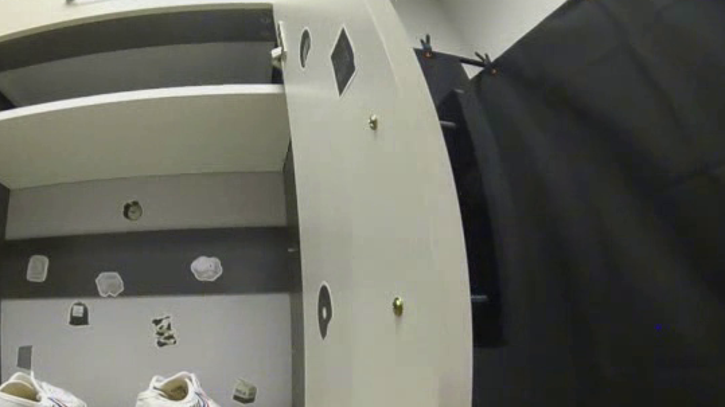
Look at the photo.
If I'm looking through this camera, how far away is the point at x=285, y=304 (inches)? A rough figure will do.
~26 in
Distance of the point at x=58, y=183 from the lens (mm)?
~609 mm
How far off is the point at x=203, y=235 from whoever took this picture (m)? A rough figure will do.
~0.66 m
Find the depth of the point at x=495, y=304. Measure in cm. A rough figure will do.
~93 cm
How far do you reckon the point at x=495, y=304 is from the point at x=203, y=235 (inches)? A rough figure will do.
~26 in
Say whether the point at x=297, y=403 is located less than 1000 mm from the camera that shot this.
Yes
